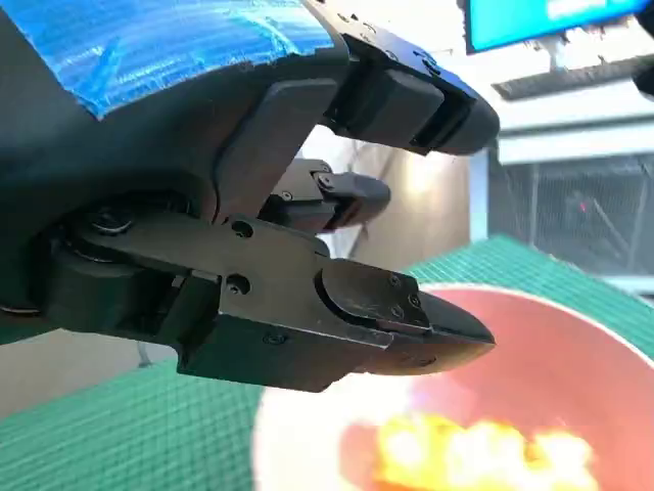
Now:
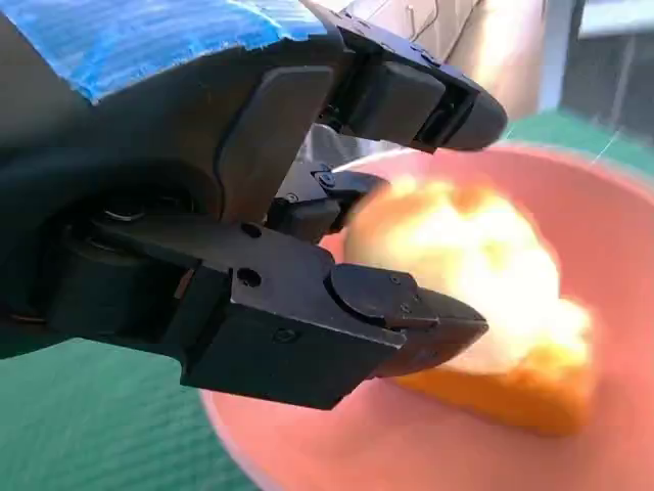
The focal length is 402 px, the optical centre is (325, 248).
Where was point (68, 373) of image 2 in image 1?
out of view
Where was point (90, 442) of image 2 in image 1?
out of view
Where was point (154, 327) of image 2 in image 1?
on the gripper
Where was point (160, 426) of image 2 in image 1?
out of view
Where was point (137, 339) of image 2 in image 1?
on the gripper
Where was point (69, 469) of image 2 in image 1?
out of view
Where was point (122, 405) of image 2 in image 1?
out of view
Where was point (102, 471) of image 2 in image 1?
out of view
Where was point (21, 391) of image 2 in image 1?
out of view
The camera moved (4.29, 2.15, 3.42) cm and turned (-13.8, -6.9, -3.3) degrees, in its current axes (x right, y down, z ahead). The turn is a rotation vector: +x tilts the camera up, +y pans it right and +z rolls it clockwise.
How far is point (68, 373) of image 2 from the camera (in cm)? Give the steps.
Same point in image 1: out of view, so can't triangulate
Depth by eye ~ 28.7 cm
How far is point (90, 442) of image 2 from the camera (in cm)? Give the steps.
Same point in image 1: out of view, so can't triangulate
Depth by eye ~ 24.0 cm
